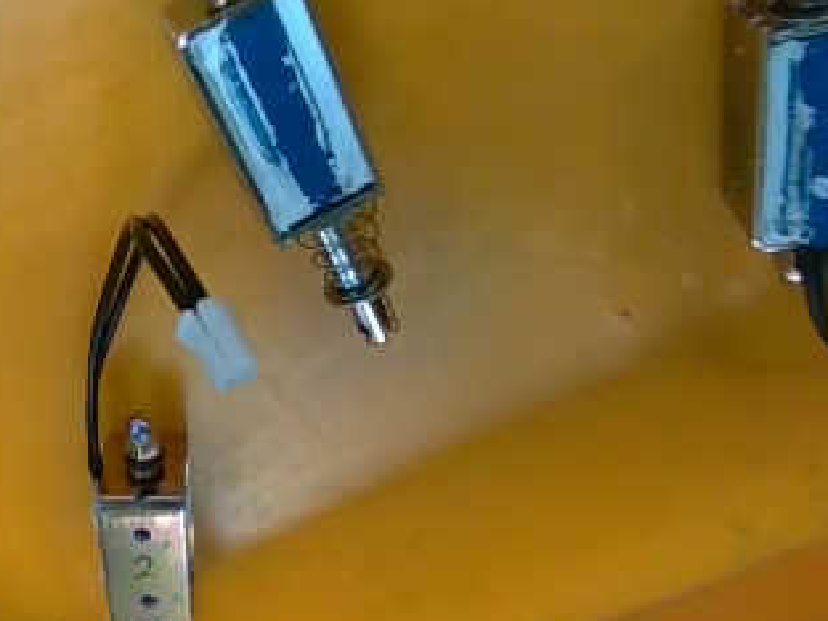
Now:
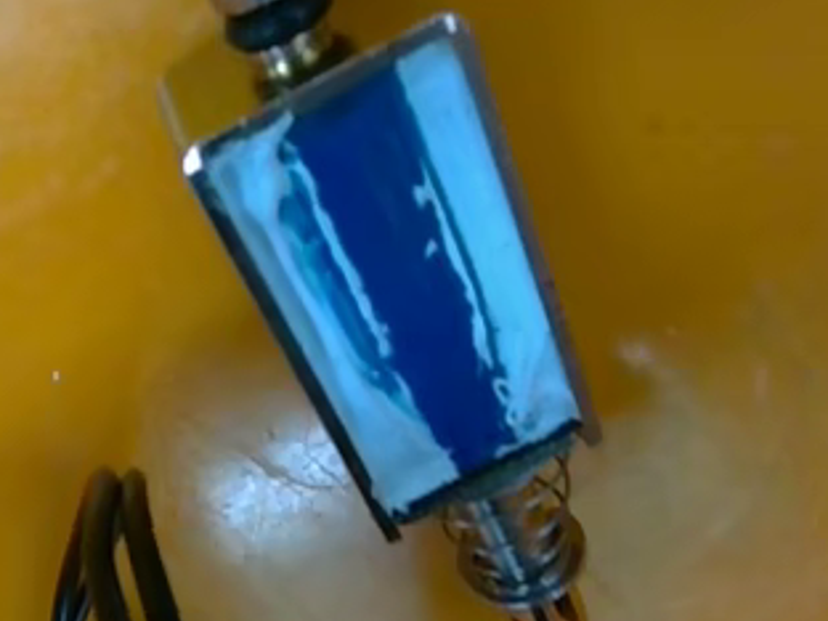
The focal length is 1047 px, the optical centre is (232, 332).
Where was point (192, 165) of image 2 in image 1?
[182, 43]
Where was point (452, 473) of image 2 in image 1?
[311, 210]
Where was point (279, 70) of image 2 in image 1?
[220, 2]
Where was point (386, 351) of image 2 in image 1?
[274, 141]
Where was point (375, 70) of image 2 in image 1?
[263, 0]
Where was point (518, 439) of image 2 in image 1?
[343, 192]
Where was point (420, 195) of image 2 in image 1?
[286, 60]
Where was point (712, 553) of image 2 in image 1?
[471, 294]
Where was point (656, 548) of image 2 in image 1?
[440, 292]
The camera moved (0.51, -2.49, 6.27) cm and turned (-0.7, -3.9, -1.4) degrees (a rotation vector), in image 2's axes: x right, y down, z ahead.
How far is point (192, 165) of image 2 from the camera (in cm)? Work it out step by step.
Same point in image 1: (182, 43)
Lens distortion: small
With the camera's turn undone = (182, 43) rotated by (0.7, 3.9, 1.4) degrees = (261, 29)
Shift in y = 29 - 165 = -136 px
Pixels from centre = 29 - 332 = -303 px
Depth = (focal length × move down - pixels from centre × move ahead) / shift = (1047 × (-2.49) - (-303) × 6.27) / (-136) = (-2607.03 - (-1899.81)) / (-136) = -707.22 / (-136) = 5.2 cm
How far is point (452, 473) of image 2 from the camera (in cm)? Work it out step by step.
Same point in image 1: (311, 210)
Lens distortion: small
With the camera's turn undone = (311, 210) rotated by (0.7, 3.9, 1.4) degrees = (386, 199)
Shift in y = 199 - 473 = -274 px
Pixels from centre = 199 - 332 = -133 px
Depth = (focal length × move down - pixels from centre × move ahead) / shift = (1047 × (-2.49) - (-133) × 6.27) / (-274) = (-2607.03 - (-833.91)) / (-274) = -1773.12 / (-274) = 6.5 cm
